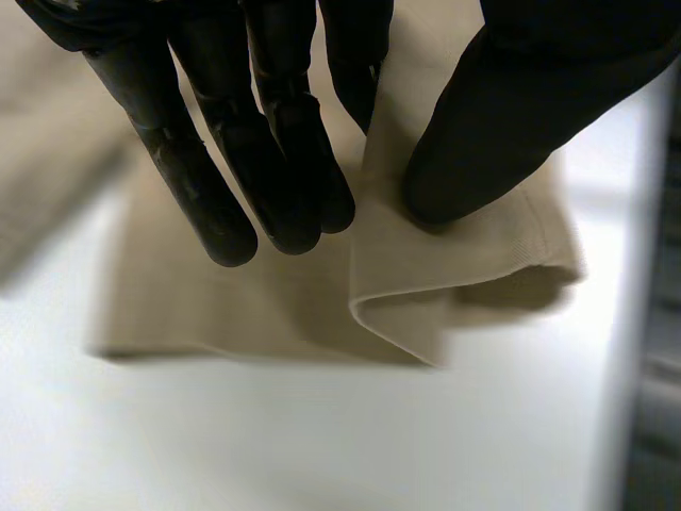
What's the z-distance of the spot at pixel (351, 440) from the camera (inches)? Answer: 8.6 inches
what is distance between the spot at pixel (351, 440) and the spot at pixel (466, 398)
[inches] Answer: 2.5 inches
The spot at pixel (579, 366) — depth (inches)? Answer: 8.7 inches
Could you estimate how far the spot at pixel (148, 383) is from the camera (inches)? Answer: 9.3 inches
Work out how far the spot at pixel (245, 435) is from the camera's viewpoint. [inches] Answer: 8.8 inches
